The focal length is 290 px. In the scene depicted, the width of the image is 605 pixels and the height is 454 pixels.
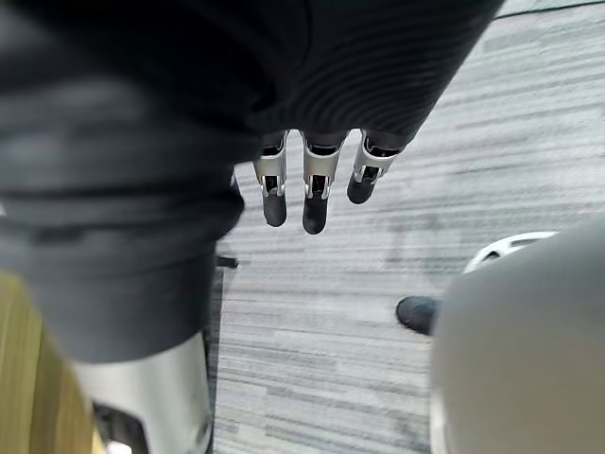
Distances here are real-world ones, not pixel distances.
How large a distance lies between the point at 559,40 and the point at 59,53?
29.68 inches

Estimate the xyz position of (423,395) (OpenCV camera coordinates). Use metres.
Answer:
(0.232, 0.283, 0.516)

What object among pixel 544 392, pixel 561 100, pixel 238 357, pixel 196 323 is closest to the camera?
pixel 196 323

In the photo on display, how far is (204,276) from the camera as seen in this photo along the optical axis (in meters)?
0.06

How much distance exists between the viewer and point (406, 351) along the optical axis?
1.761 feet

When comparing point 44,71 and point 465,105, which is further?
point 465,105

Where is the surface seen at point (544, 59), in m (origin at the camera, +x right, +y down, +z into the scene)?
(0.447, -0.322, 0.496)

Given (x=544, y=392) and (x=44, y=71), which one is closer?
(x=44, y=71)

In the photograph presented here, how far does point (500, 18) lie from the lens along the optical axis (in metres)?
0.54

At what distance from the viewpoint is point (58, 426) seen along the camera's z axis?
1.288ft

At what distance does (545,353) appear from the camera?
0.13m

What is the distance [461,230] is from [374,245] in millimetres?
157

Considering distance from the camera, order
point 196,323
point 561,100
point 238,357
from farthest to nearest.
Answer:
point 238,357
point 561,100
point 196,323

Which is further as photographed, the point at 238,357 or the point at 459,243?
the point at 238,357

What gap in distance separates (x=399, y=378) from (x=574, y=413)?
46.0 centimetres

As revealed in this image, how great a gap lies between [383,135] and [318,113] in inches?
1.59

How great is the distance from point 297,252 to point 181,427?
600 mm

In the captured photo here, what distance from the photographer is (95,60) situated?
0.03 m

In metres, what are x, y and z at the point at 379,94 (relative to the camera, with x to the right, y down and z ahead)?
(0.018, -0.031, 0.060)

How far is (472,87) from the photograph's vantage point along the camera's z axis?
0.54 m

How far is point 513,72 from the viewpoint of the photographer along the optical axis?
20.28 inches

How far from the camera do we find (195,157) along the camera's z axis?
0.04 metres

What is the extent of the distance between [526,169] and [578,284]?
0.47m
